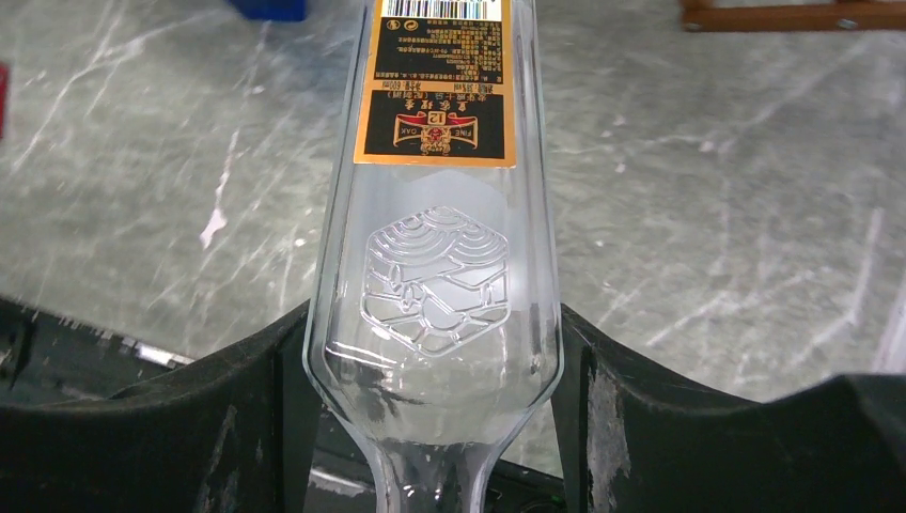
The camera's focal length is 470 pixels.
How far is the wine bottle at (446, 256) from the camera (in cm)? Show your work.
Physical size ≈ 6.3 cm
Opposite edges: (319, 256), (555, 256)
Apparent size = 555 - 319 = 236 px
Depth = focal length * physical size / apparent size = 470 * 6.3 / 236 = 12.5 cm
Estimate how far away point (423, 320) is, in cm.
11.4
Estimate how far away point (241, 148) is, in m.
0.417
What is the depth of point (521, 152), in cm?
13.1
